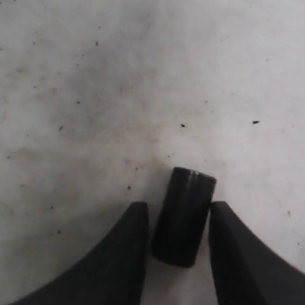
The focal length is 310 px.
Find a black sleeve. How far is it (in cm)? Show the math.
Position in the image: (185, 224)
Edge pixels: (168, 264), (197, 171)
Span in the image = sqrt((197 - 168)**2 + (264 - 171)**2) = 97 px
Physical span ~ 3.4 cm
Depth = focal length * physical span / span in the image = 310 * 3.4 / 97 = 10.9 cm
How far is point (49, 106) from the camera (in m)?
0.117
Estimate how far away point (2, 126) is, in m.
0.113
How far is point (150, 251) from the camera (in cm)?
12.2
